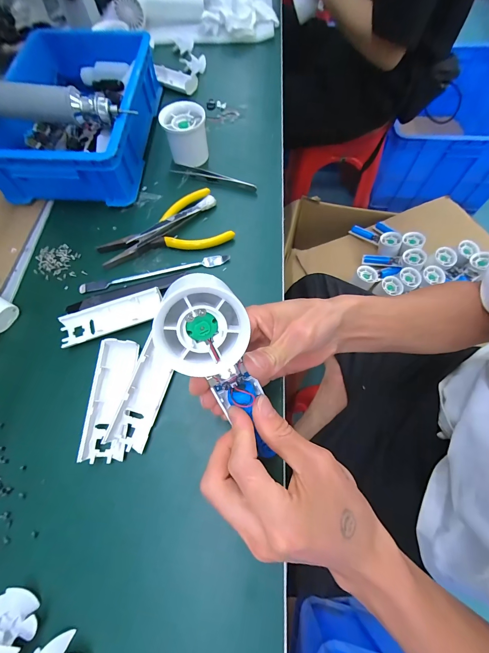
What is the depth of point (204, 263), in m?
0.311
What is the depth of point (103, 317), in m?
0.280
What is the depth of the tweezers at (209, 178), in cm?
36.9
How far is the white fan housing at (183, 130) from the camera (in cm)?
36.5
